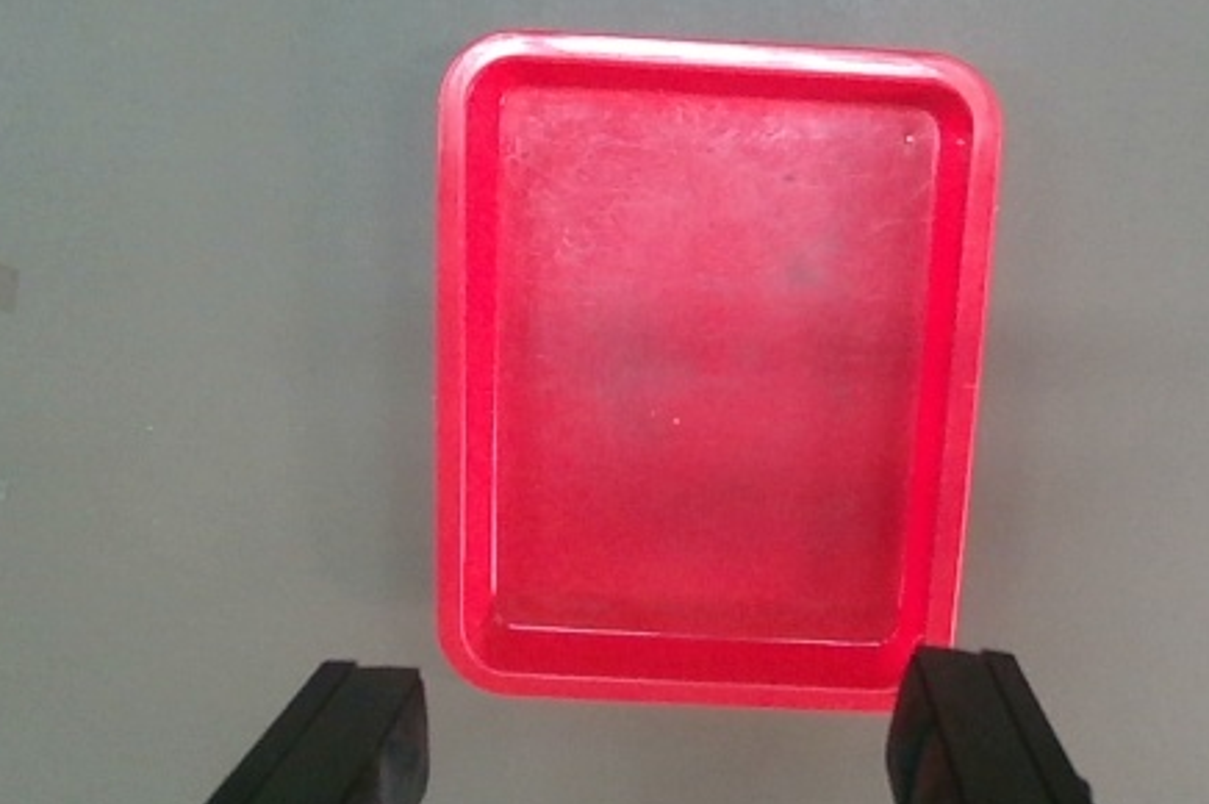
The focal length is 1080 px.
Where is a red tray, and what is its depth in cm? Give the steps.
Location: (714, 250)
Opposite edges: (693, 699), (722, 46)
Size in pixels = sqrt((722 - 693)^2 + (699 - 46)^2) = 654 px
Actual size: about 32.9 cm
Depth = focal length * actual size / size in pixels = 1080 * 32.9 / 654 = 54.3 cm
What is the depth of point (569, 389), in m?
0.55
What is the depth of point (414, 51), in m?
0.53
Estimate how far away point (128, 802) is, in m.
0.60
